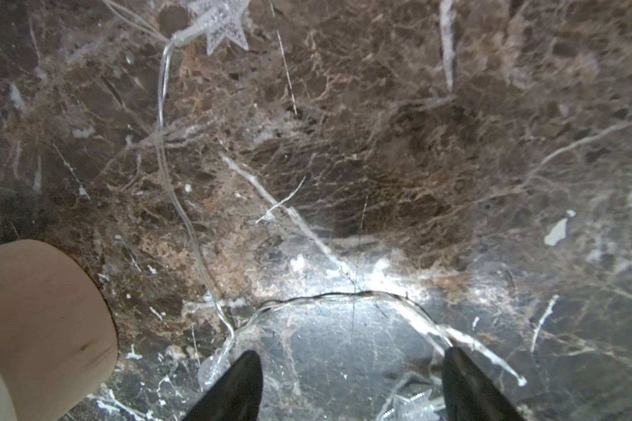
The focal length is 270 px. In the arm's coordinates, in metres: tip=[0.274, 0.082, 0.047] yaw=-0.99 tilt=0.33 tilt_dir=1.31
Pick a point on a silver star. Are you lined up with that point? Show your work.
Silver star: at (217, 11)
Where the gripper would land: (371, 303)
Offset right in the image ≈ -0.069 m
Offset up in the image ≈ 0.122 m
Image right, in the arm's axes = (cos(yaw), sin(yaw)) = (cos(-0.99), sin(-0.99)) = (0.549, -0.836)
Image up, in the arm's axes = (-sin(yaw), cos(yaw)) = (0.836, 0.549)
Move = offset right × image right + offset up × image up = -0.069 × (0.549, -0.836) + 0.122 × (0.836, 0.549) = (0.064, 0.125) m
New position = tip + move = (0.274, 0.082) + (0.064, 0.125) = (0.338, 0.207) m
Distance to move = √(0.064² + 0.125²) = 0.140 m
Lined up (within 0.02 m)? 0.140 ≥ 0.02, so no
